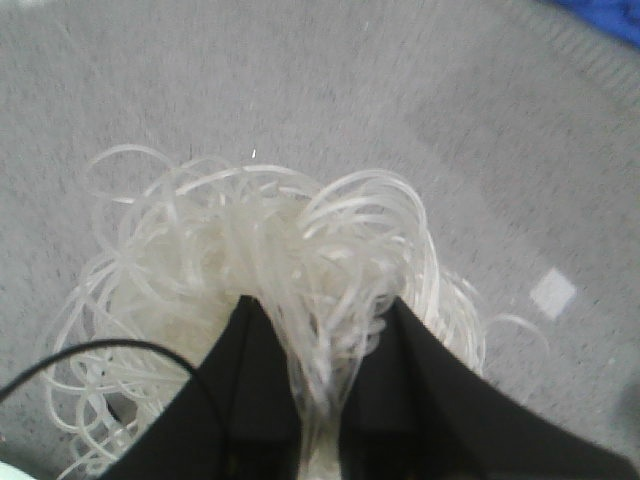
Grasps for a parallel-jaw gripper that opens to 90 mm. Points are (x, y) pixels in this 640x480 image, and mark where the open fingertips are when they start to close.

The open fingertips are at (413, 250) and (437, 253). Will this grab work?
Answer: Yes

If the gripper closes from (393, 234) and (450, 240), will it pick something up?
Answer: Yes

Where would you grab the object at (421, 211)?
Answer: [[390, 232], [453, 240]]

